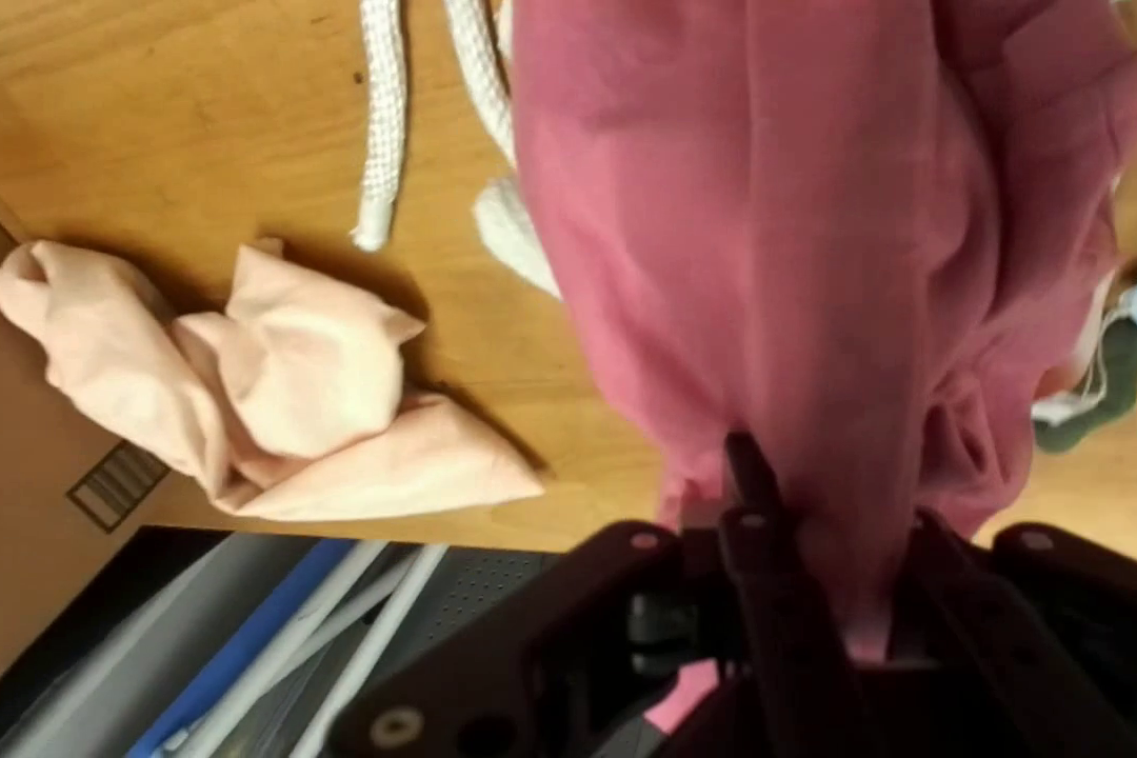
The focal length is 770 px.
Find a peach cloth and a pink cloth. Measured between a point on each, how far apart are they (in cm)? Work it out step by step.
Peach cloth: pixel (306, 391), depth ≈ 39.1 cm
Pink cloth: pixel (813, 262), depth ≈ 12.7 cm
Offset across the image ≈ 20.1 cm
Depth offset = 39.1 − 12.7 = 26.4 cm
Total distance = √(offset across the image² + depth offset²) = √(20.1² + 26.4²) = 33.2 cm
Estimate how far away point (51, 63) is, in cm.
36.0
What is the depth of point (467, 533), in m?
0.538
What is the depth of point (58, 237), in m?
0.448
